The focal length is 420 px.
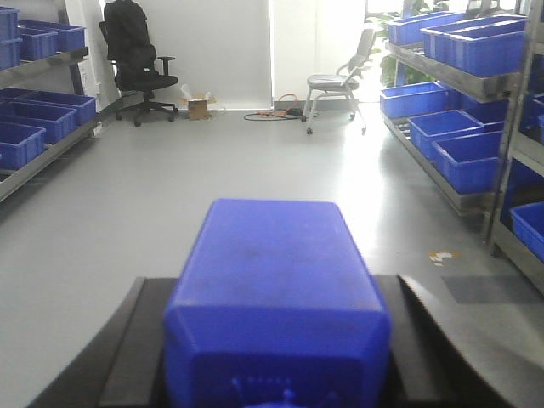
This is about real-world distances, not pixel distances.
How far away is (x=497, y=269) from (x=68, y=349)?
1689mm

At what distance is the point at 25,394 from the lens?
1.284m

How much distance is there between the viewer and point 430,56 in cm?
232.0

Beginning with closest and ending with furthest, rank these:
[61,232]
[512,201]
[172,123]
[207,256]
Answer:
[207,256] → [512,201] → [61,232] → [172,123]

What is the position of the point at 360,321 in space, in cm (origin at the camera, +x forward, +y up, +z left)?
(7.2, -2.3, -1.5)

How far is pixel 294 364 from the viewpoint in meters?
0.067

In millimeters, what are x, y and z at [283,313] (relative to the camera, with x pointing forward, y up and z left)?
(74, -22, -2)

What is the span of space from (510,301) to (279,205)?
1.786m

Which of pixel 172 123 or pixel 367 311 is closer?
pixel 367 311

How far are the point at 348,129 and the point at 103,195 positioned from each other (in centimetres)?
209.7

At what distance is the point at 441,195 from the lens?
2.441 metres

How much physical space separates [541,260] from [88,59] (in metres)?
3.712

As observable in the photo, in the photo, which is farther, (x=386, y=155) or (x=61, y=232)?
(x=386, y=155)

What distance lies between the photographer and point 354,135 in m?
3.517

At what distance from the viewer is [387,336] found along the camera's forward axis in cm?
7.4

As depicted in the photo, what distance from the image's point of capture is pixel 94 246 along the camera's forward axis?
2.043m

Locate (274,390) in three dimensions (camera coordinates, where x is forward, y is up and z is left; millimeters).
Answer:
(70, -33, 0)

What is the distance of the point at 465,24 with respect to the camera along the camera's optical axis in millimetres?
2294

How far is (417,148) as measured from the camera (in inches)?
99.79

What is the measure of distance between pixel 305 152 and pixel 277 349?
3.129m

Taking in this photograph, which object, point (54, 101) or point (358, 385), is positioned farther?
point (54, 101)

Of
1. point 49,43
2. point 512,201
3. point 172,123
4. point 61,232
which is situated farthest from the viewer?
point 172,123

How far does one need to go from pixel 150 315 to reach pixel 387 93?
3563 millimetres
